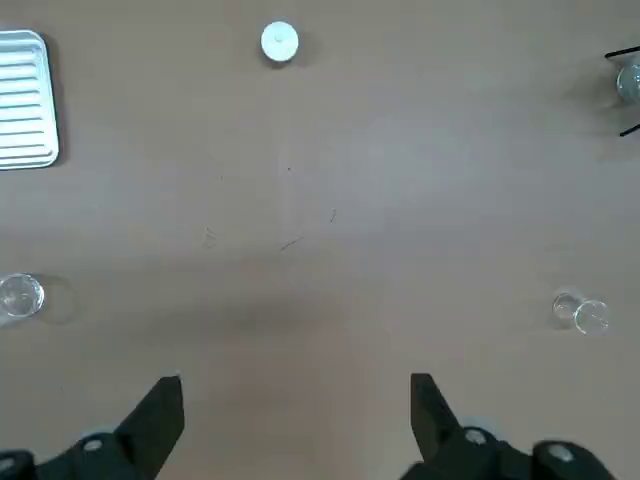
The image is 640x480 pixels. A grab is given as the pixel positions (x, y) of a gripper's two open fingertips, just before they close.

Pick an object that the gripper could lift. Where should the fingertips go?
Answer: [[258, 56], [305, 41]]

